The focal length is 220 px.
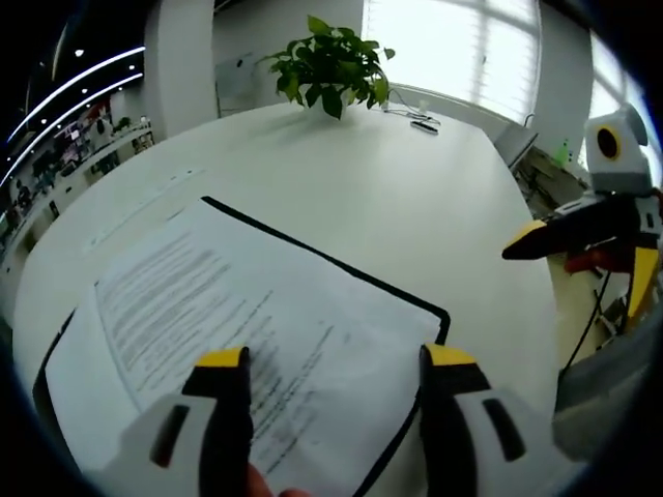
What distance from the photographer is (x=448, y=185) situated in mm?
317

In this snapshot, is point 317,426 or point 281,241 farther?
point 281,241

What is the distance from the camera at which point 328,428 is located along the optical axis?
0.09 meters

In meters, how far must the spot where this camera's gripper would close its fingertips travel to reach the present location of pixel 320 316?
0.03

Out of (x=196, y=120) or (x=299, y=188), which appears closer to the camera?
(x=299, y=188)

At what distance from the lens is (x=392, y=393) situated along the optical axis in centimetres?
9.6

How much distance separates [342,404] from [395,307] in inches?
2.90

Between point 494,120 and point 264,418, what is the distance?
2.35 metres

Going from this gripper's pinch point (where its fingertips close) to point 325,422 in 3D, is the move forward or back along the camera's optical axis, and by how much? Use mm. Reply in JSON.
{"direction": "back", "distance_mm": 28}

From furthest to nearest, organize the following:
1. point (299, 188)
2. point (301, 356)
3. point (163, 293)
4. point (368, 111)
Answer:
point (368, 111), point (299, 188), point (163, 293), point (301, 356)

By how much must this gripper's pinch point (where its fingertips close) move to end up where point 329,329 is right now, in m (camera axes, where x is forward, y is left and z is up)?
(0.011, 0.006, 0.009)

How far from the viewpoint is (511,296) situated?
161 millimetres

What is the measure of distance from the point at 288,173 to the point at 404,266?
0.727 ft

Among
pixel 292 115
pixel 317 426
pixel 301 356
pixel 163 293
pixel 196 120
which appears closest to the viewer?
pixel 317 426

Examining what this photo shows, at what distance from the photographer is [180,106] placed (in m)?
1.61

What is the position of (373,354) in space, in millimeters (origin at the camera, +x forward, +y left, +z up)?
(114, -22, -61)

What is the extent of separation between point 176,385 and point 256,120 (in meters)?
0.81

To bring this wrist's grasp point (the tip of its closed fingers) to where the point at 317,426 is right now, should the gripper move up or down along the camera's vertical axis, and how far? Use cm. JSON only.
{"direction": "down", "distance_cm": 3.4}

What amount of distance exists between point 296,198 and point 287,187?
0.03 metres

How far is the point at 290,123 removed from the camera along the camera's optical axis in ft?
1.92

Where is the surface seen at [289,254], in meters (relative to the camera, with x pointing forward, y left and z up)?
(0.176, 0.036, -0.004)

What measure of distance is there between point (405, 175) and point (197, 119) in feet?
9.17

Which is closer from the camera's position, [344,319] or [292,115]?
[344,319]

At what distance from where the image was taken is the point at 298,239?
0.675ft

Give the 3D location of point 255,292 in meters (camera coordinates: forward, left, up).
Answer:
(0.148, 0.057, -0.031)

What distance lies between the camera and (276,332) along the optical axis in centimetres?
12.6

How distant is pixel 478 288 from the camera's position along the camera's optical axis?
170 mm
